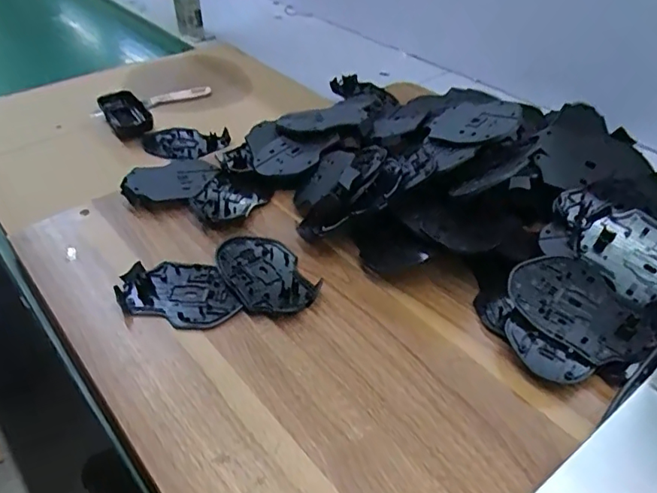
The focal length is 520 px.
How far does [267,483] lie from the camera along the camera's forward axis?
35.2 centimetres

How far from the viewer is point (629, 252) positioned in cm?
45.8

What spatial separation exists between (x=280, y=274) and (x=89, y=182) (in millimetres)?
479

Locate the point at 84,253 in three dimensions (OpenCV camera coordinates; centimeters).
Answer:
(-24.5, 0.7, 52.3)

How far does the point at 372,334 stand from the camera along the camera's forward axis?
451 mm

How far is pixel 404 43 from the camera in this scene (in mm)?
1519

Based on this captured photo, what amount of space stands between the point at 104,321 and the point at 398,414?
26.1 centimetres

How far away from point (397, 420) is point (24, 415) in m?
1.262

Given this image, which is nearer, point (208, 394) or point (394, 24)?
point (208, 394)

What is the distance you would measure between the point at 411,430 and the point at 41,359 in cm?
117.6

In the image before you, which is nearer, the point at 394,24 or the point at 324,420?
the point at 324,420

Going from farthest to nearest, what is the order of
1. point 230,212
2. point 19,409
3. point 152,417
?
point 19,409, point 230,212, point 152,417

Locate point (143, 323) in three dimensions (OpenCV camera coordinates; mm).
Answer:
(-161, 67, 453)

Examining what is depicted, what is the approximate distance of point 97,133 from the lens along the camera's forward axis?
0.740 m

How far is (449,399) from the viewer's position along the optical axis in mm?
404

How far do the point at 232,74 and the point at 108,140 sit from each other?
9.93 inches

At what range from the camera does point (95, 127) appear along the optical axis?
29.02 inches

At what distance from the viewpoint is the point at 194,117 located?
0.830 meters

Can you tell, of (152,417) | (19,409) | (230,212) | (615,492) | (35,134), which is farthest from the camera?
(19,409)

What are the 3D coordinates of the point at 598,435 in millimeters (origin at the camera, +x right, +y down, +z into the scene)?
(184, 129, 355)

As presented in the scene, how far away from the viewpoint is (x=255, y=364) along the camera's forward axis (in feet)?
1.382

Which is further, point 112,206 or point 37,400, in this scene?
point 37,400

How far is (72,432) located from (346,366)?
1.226 metres
